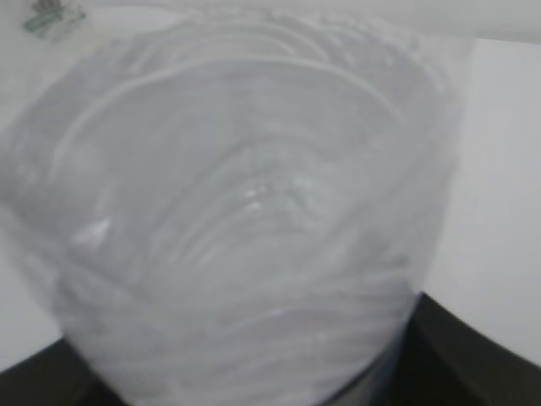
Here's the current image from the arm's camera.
Question: how far away is point x=40, y=364 from the camera in this shot
Tell me briefly.
Answer: The depth of point x=40, y=364 is 70 mm.

Question: In terms of depth, which comes first from the camera: point x=498, y=86 or point x=474, y=392? Use a full sentence.
Answer: Between point x=498, y=86 and point x=474, y=392, the one closer to the camera is point x=474, y=392.

Question: Is point x=8, y=288 in front of point x=72, y=382, as seen from the camera? Return a boolean.
Answer: False

Question: How far away does point x=516, y=382 sit from the point where this was shot? Use a full sentence.
Answer: As far as I can tell, point x=516, y=382 is 65 mm from the camera.

Question: How far does point x=2, y=315 lie from the point of view of this shot? Tell me briefly.
Answer: The depth of point x=2, y=315 is 222 mm.

Question: What is the direct line distance between point x=72, y=382 and point x=8, y=288? Tell me briefly.
Answer: Going straight from point x=72, y=382 to point x=8, y=288 covers 207 mm.

